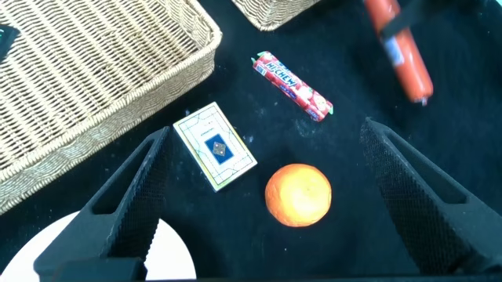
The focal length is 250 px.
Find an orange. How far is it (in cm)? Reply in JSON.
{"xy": [299, 187], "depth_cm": 25.8}
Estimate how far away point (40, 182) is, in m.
0.257
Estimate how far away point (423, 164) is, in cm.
8.8
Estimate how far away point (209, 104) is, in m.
0.317
